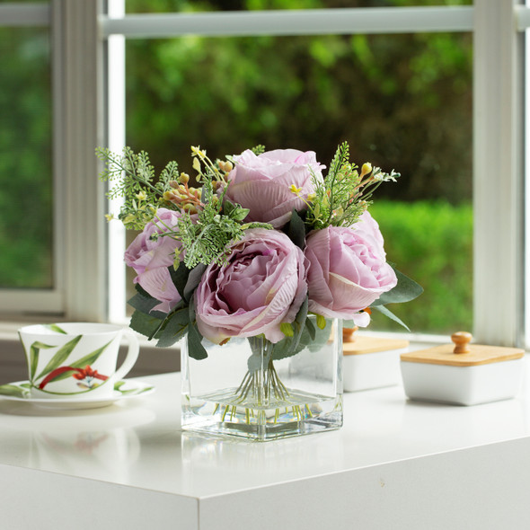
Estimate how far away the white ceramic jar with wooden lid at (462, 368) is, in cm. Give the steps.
Edges: (400, 360), (522, 372)
Actual span: about 11.6 cm
Span in pixels = sqrt((522 - 400)^2 + (372 - 360)^2) = 123 px
Focal length: about 2260 px
Depth = focal length * actual span / span in pixels = 2260 * 11.6 / 123 = 213.1 cm
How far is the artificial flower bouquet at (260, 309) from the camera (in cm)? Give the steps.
Edges: (133, 293), (422, 290)
Actual span: about 24.9 cm
Span in pixels = sqrt((422 - 133)^2 + (293 - 290)^2) = 289 px
Depth = focal length * actual span / span in pixels = 2260 * 24.9 / 289 = 194.7 cm
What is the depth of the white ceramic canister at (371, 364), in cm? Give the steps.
Edges: (342, 348), (407, 348)
Actual span: about 6.4 cm
Span in pixels = 407 - 342 = 65 px
Depth = focal length * actual span / span in pixels = 2260 * 6.4 / 65 = 222.5 cm
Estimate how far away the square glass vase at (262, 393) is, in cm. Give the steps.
Edges: (181, 397), (342, 376)
Actual span: about 14.3 cm
Span in pixels = sqrt((342 - 181)^2 + (397 - 376)^2) = 162 px
Depth = focal length * actual span / span in pixels = 2260 * 14.3 / 162 = 199.5 cm
